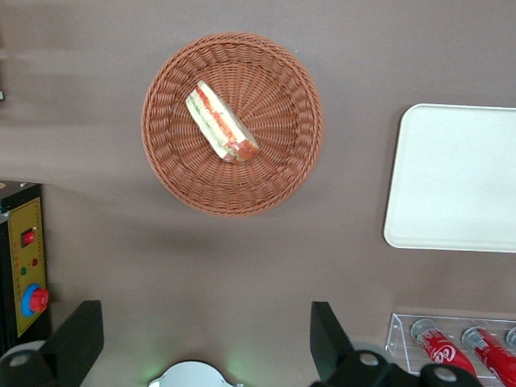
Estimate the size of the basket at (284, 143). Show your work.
True size ≈ 28.9 cm
Edges: (232, 33), (232, 215)
Size in the image = 215 - 33 = 182 px
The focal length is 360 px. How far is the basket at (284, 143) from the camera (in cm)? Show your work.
Distance = focal length * true size / size in the image = 360 * 28.9 / 182 = 57.2 cm
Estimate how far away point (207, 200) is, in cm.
61.7
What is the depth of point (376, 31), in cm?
58.5
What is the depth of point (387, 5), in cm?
57.5
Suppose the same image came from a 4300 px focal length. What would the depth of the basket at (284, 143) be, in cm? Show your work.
Distance = focal length * true size / size in the image = 4300 * 28.9 / 182 = 682.8 cm
